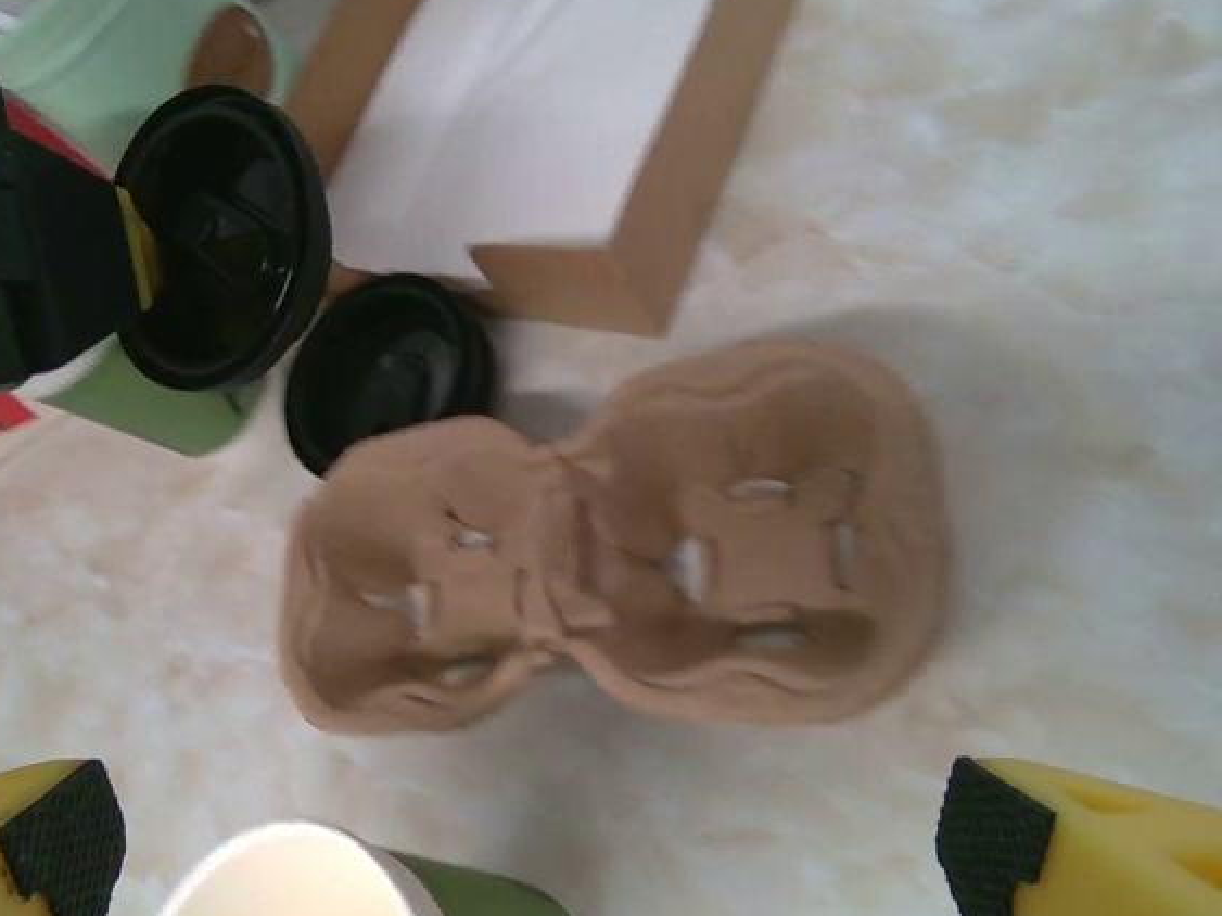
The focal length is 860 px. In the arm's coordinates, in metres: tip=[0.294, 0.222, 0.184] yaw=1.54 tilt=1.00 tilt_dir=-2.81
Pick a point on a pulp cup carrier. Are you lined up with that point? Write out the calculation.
Pulp cup carrier: at (615, 537)
Spot straight below the gripper: (834, 855)
Gap right in the image ≈ -0.047 m
Gap up in the image ≈ 0.093 m
Image right, in the arm's axes = (cos(yaw), sin(yaw)) = (cos(1.54), sin(1.54)) = (0.031, 1.000)
Image up, in the arm's axes = (-sin(yaw), cos(yaw)) = (-1.000, 0.031)
Move = gap right * image right + gap up * image up = -0.047 * (0.031, 1.000) + 0.093 * (-1.000, 0.031) = (-0.094, -0.044) m
Goal = tip + move = (0.294, 0.222) + (-0.094, -0.044) = (0.200, 0.178) m
Distance to move = sqrt((-0.094)^2 + (-0.044)^2) = 0.104 m
Lined up (within 0.02 m)? 0.104 >= 0.02, so no
